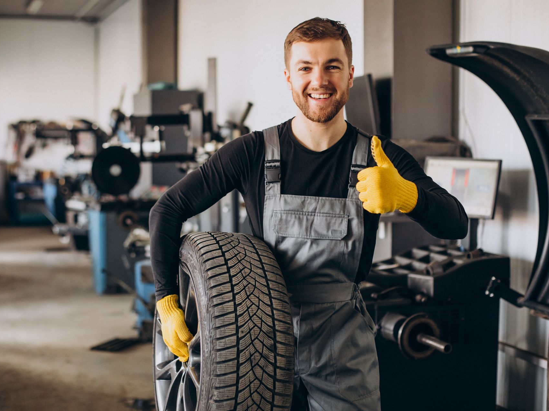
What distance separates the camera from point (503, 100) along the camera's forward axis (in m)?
1.76

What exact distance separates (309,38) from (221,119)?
13.3 feet

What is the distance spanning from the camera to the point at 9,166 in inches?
377

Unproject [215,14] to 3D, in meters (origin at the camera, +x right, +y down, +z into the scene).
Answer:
(-0.57, -1.84, 5.21)

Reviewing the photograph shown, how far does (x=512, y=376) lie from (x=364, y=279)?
54.6 inches

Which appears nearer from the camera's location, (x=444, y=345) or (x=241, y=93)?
(x=444, y=345)

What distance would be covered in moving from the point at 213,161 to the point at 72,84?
9.57 meters

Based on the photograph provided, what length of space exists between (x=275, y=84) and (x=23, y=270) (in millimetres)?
3335

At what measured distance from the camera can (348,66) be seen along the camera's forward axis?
1377 millimetres

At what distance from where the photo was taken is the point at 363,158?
53.3 inches

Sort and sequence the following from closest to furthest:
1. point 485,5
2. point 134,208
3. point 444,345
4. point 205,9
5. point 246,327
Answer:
point 246,327 < point 444,345 < point 485,5 < point 134,208 < point 205,9

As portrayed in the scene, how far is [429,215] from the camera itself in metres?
1.27

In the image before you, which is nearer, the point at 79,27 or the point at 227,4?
the point at 227,4

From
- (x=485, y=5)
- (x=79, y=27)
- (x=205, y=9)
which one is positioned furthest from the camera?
(x=79, y=27)

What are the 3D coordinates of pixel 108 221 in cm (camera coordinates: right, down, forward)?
(-136, 13, 445)

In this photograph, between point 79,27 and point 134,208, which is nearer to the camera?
point 134,208

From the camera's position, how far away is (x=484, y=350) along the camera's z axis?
2086mm

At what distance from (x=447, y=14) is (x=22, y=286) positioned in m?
4.16

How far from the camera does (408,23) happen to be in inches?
104

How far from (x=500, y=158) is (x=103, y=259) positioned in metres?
3.24

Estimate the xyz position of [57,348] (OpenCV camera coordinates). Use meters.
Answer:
(-1.30, 0.86, 3.25)

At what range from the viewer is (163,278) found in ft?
4.75

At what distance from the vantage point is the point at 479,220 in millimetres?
2438
